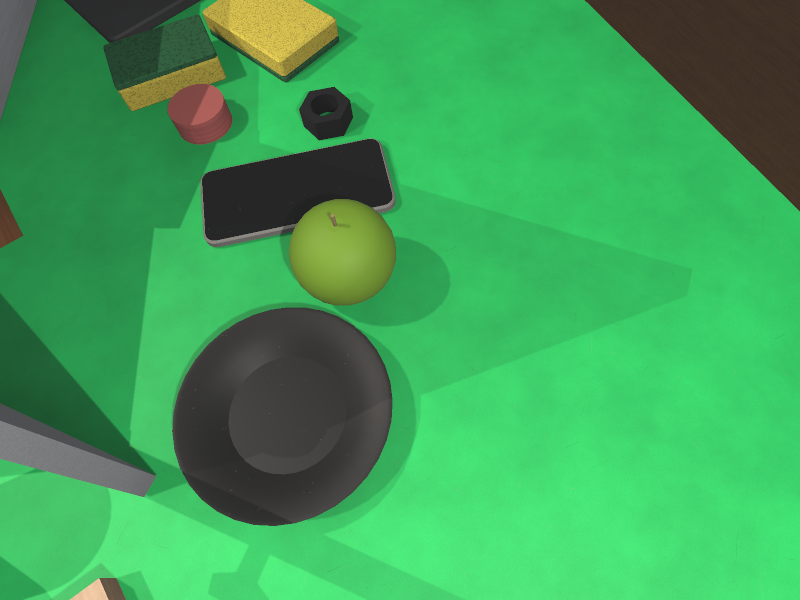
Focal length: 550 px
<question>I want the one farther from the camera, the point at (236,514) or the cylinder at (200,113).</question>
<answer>the cylinder at (200,113)</answer>
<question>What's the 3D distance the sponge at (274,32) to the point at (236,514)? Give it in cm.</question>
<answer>about 41.6 cm</answer>
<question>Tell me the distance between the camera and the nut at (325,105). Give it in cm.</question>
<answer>about 48.5 cm</answer>
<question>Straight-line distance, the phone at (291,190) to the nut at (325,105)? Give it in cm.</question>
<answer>about 9.5 cm</answer>
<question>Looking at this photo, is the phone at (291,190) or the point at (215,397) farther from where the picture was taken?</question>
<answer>the phone at (291,190)</answer>
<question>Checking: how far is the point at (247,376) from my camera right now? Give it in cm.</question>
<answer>about 37.9 cm</answer>
